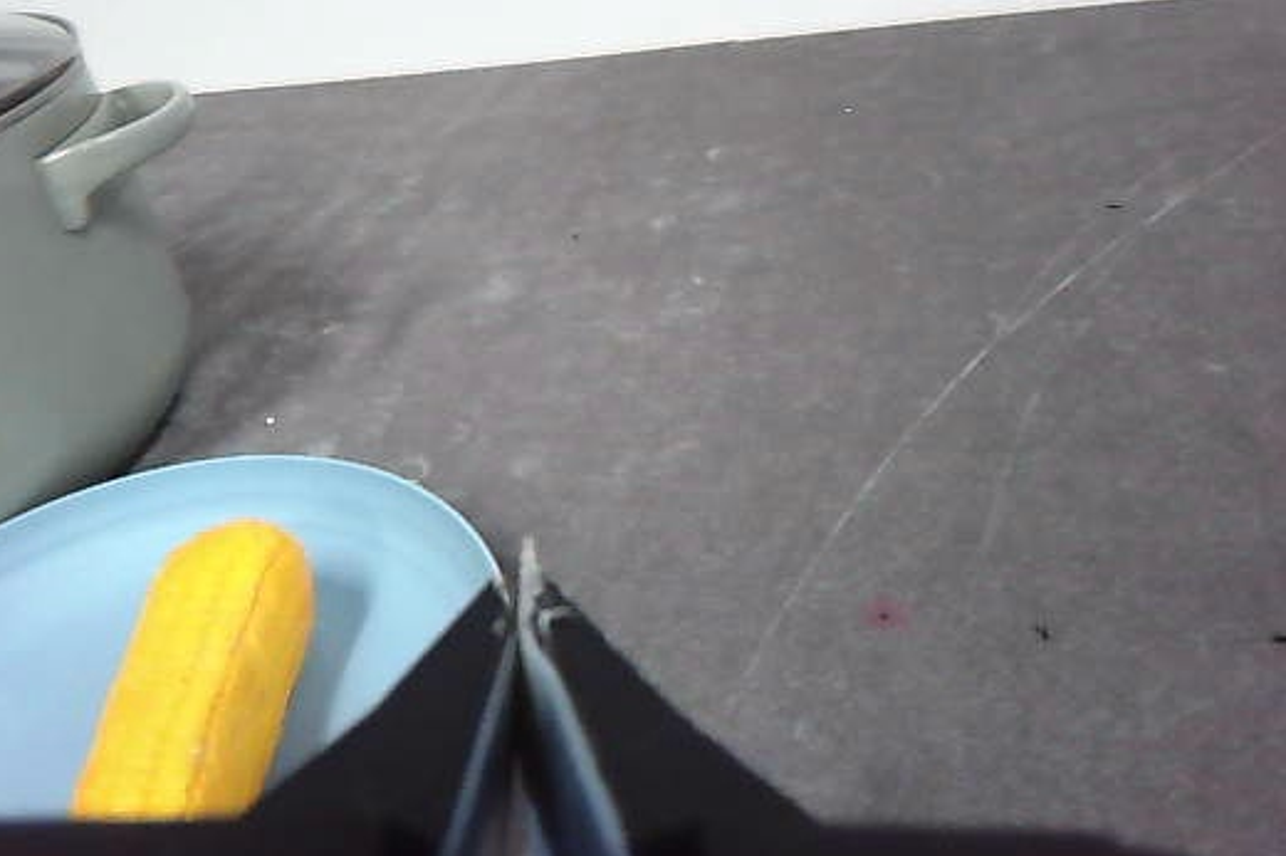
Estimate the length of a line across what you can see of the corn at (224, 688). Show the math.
Real size ≈ 4.0 cm
Opposite edges: (127, 654), (283, 710)
Apparent size = √((283 - 127)² + (710 - 654)²) = 166 px
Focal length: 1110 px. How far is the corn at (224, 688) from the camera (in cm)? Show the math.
Depth = focal length · real size / apparent size = 1110 · 4.0 / 166 = 26.7 cm
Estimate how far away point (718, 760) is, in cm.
8.8
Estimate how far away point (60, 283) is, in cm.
35.3
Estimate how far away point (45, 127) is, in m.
0.350
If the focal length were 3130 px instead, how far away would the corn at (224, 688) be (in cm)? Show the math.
Depth = focal length · real size / apparent size = 3130 · 4.0 / 166 = 75.4 cm
